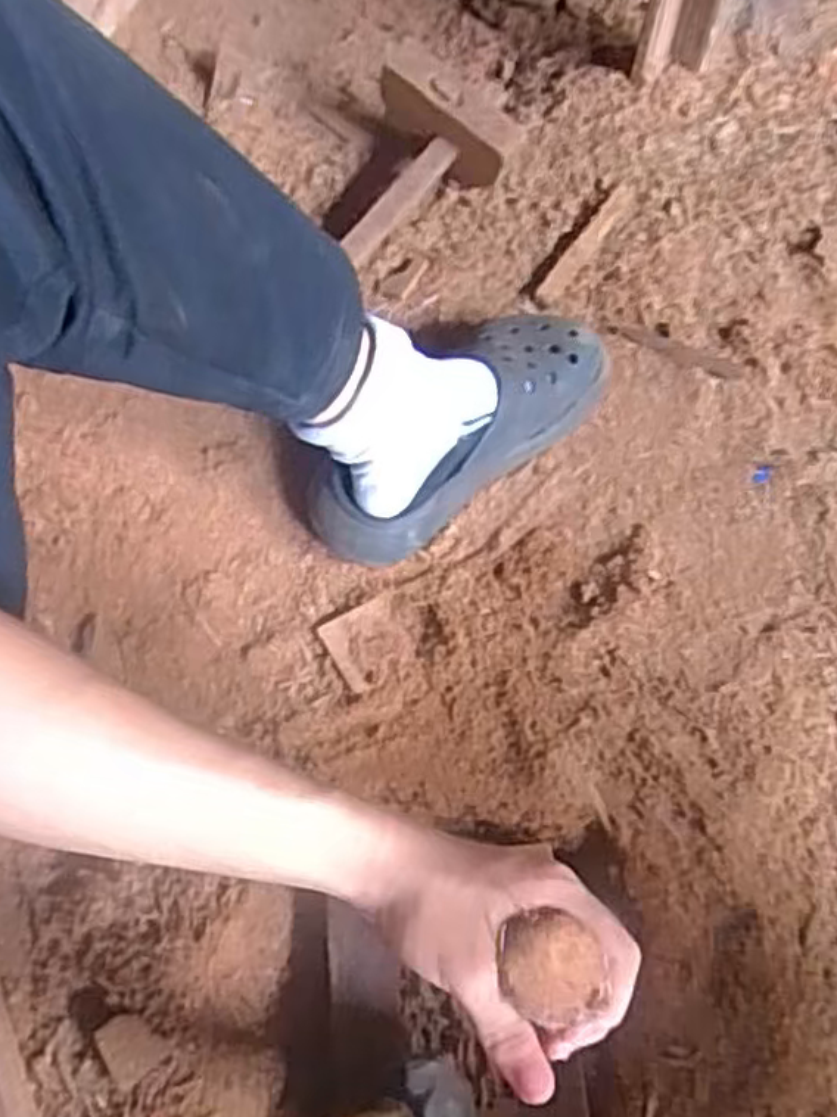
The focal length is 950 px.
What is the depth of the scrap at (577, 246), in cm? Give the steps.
Opposite edges: (629, 186), (539, 304)
Actual span ≈ 12.6 cm
Apparent span = √((629 - 539)² + (304 - 186)²) = 148 px
Depth = focal length · actual span / apparent span = 950 · 12.6 / 148 = 80.9 cm
